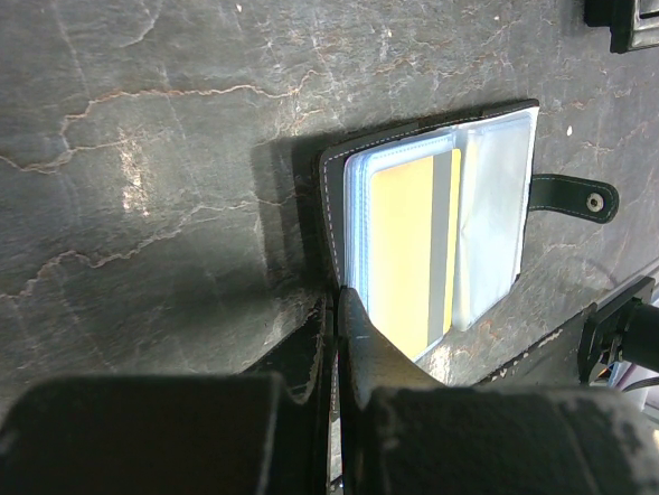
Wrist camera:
1. Depth estimate for the surface at x=425, y=174, please. (in centimeters) Tell me briefly.
The depth is 16.0 cm.
2. Depth estimate for the surface at x=521, y=192, please. (in centimeters) Tell me briefly.
The depth is 21.6 cm.
3. Depth estimate for the surface at x=443, y=2, please. (in centimeters) Tell me briefly.
The depth is 16.4 cm.
4. Depth estimate for the surface at x=526, y=45, please. (in centimeters) Tell me briefly.
The depth is 21.0 cm.
5. Depth estimate for the surface at x=433, y=271, please. (in centimeters) Tell me briefly.
The depth is 18.1 cm.
6. Depth estimate for the surface at x=441, y=118, please. (in centimeters) Tell me briefly.
The depth is 18.0 cm.
